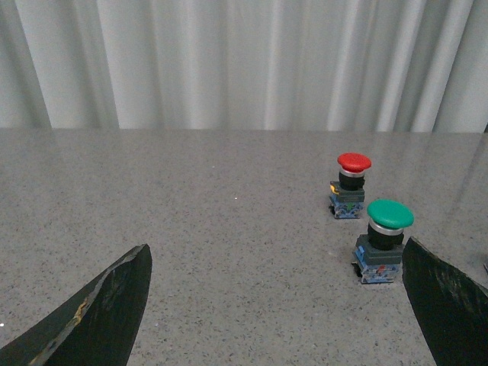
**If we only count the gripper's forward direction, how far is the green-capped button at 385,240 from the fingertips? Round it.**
Approx. 13 cm.

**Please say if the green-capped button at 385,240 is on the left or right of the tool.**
Right, I think.

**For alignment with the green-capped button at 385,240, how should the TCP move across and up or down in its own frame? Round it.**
It's 11 cm to the right and 11 cm down.

